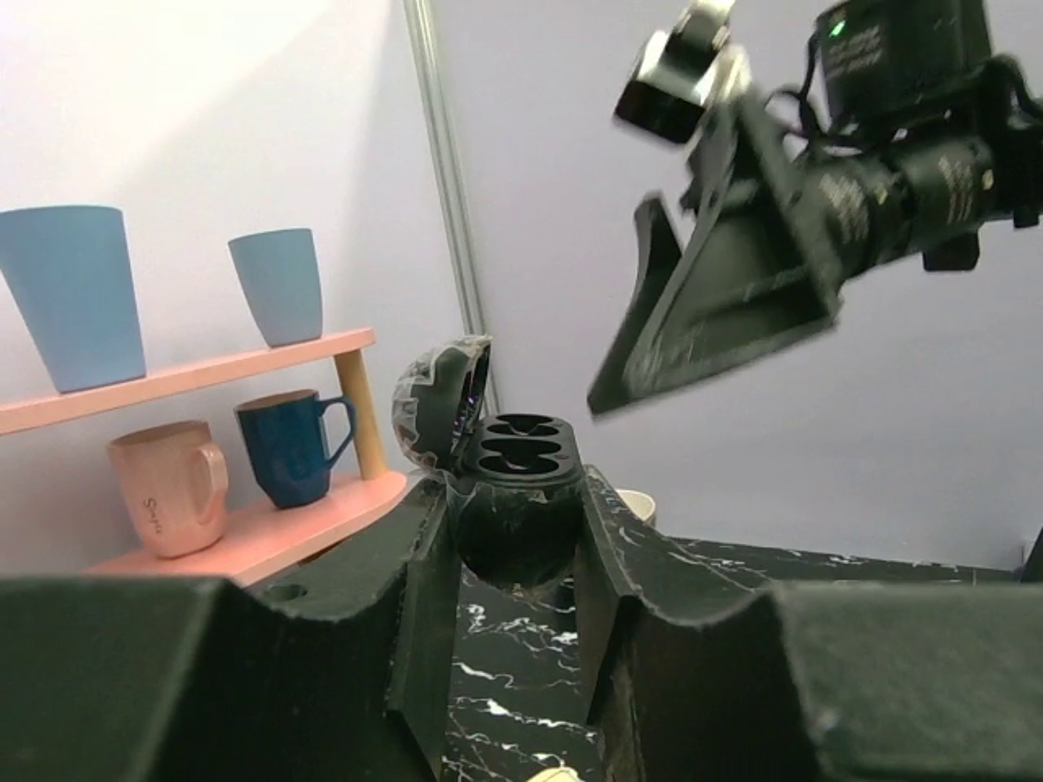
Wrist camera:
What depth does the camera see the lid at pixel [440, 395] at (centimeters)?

approx. 11.5 centimeters

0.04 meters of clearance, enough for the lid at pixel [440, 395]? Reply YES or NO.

YES

